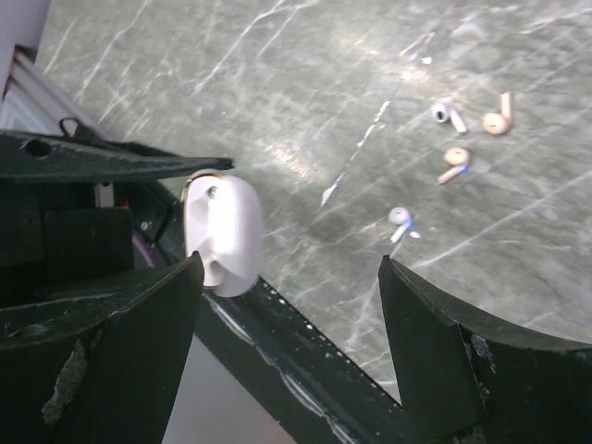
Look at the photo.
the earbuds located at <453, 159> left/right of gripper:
right
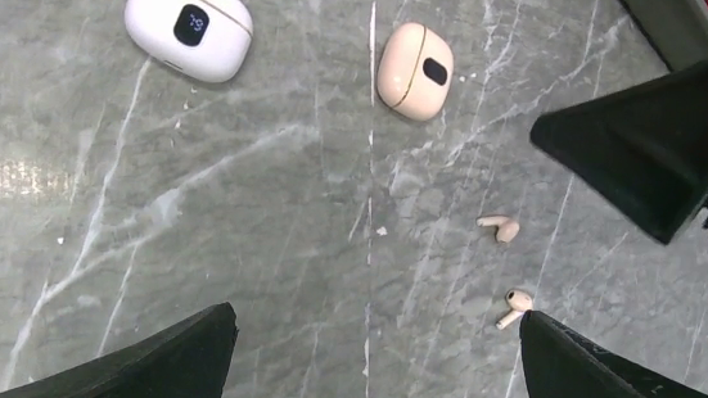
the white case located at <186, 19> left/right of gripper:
left
